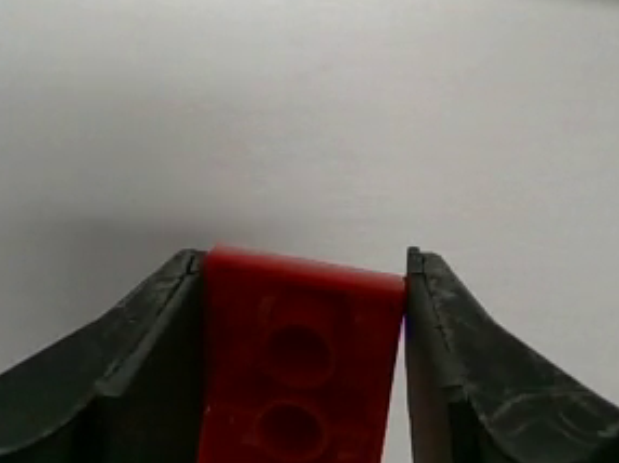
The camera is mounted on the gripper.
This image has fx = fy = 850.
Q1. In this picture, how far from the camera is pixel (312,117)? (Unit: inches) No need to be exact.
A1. 9

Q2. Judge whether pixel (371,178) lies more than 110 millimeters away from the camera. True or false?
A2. true

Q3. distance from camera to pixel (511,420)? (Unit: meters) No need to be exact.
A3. 0.08

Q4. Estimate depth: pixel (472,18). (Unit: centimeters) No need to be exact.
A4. 23

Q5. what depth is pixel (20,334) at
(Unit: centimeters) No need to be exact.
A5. 23

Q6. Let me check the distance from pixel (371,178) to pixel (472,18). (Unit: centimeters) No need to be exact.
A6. 5

